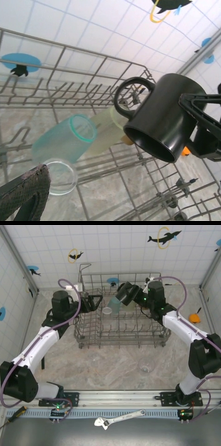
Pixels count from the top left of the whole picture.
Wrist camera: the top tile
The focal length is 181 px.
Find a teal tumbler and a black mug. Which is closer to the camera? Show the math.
Teal tumbler: at (64, 141), depth ≈ 27.8 cm
Black mug: at (163, 117), depth ≈ 21.4 cm
Compare the depths: 21.4 < 27.8
Closer: black mug
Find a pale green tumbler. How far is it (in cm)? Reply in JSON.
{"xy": [104, 134], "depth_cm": 34.5}
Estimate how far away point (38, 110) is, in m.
0.43
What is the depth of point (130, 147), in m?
0.54
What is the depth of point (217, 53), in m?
0.75
